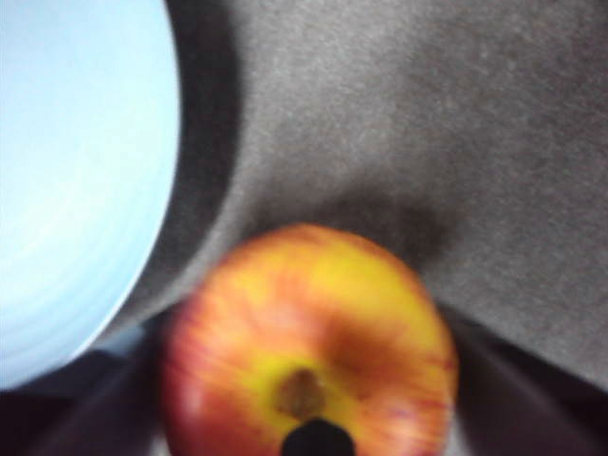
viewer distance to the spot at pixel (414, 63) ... 0.139 m
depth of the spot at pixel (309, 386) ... 0.082 m
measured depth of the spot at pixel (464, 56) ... 0.138 m
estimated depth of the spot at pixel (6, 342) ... 0.147 m
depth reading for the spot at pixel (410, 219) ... 0.145 m
